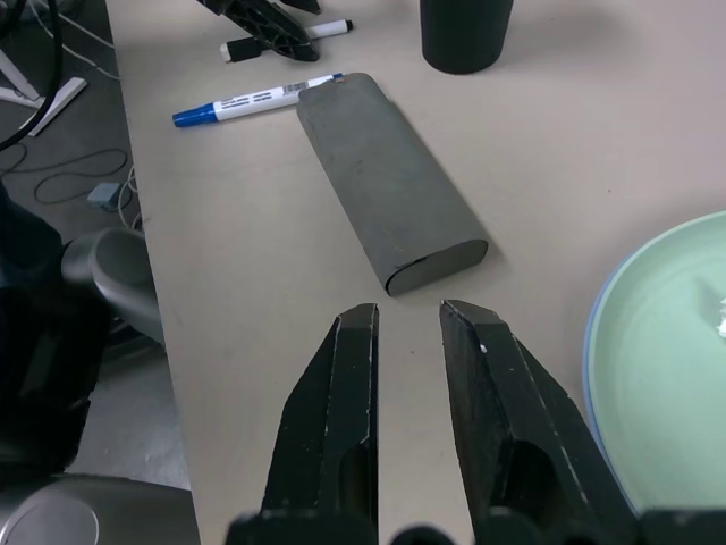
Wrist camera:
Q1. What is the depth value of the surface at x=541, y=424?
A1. about 5.2 centimetres

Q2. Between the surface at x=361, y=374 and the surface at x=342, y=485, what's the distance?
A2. about 1.5 centimetres

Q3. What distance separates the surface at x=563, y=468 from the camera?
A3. about 4.8 centimetres

